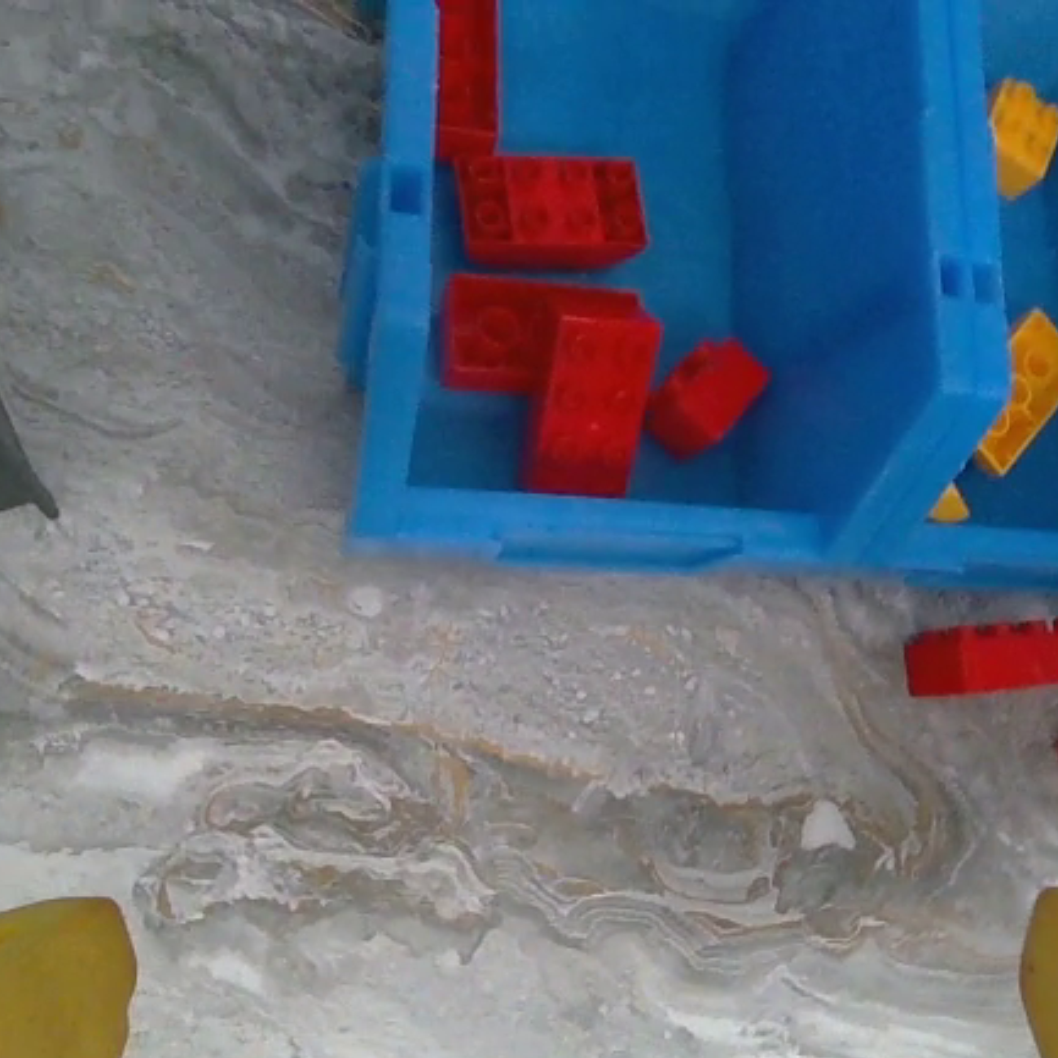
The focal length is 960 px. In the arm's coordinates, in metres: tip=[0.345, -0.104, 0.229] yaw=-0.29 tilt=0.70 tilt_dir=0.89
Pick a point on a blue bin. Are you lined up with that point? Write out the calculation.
Blue bin: at (805, 135)
Spot straight below the gripper: (358, 827)
Gap right in the image ≈ 0.130 m
Gap up in the image ≈ 0.222 m
Image right, in the arm's axes = (cos(yaw), sin(yaw)) = (cos(-0.29), sin(-0.29)) = (0.958, -0.286)
Image up, in the arm's axes = (-sin(yaw), cos(yaw)) = (0.286, 0.958)
Move = gap right · image right + gap up · image up = 0.130 · (0.958, -0.286) + 0.222 · (0.286, 0.958) = (0.188, 0.175) m
New position = tip + move = (0.345, -0.104) + (0.188, 0.175) = (0.533, 0.071) m
Length of the move = √(0.188² + 0.175²) = 0.257 m
Lined up (within 0.02 m)? 0.257 ≥ 0.02, so no
